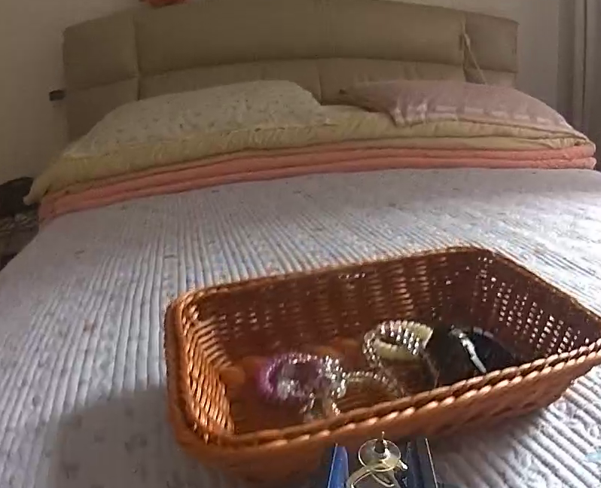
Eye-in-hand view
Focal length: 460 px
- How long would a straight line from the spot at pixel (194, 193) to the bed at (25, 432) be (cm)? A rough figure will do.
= 84
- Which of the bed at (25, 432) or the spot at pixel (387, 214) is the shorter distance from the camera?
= bed at (25, 432)
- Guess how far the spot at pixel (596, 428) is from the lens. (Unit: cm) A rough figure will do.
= 25
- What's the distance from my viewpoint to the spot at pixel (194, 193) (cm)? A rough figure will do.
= 110
